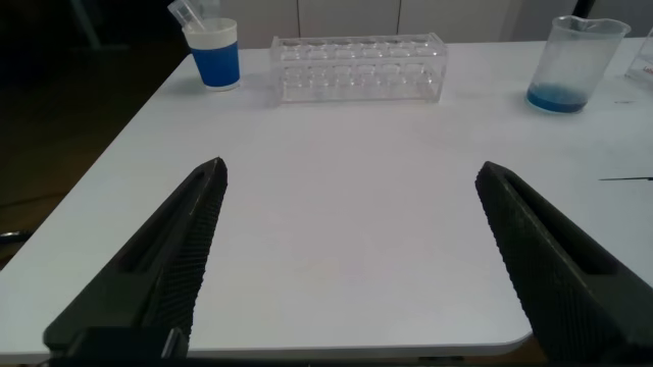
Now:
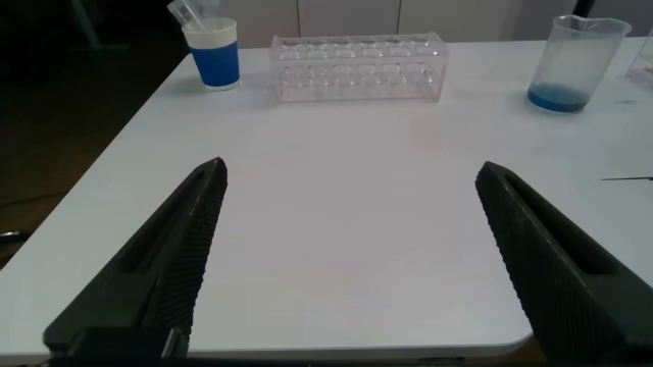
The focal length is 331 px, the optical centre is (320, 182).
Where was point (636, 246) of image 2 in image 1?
[635, 246]
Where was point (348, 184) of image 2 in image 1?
[348, 184]
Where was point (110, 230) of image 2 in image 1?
[111, 230]
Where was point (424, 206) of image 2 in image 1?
[424, 206]
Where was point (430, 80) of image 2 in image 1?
[429, 80]
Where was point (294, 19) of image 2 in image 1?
[294, 20]
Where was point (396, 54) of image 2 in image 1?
[396, 55]
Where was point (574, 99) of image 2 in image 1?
[574, 99]
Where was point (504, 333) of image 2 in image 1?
[503, 332]
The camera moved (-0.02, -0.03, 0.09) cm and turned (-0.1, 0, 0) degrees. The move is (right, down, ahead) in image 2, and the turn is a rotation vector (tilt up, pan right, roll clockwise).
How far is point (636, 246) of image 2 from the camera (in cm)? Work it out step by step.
Same point in image 1: (635, 246)
Lens distortion: small
Without the rotation = (635, 246) rotated by (0.1, 0, 0) degrees = (635, 245)
Parallax in x = 635 - 636 = -1 px, too small to triangulate
Depth ~ 27.1 cm
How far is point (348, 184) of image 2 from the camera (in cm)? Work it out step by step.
Same point in image 1: (348, 184)
Lens distortion: small
Without the rotation = (348, 184) rotated by (0.1, 0, 0) degrees = (348, 183)
Parallax in y = 183 - 184 = -1 px, too small to triangulate
Depth ~ 33.9 cm
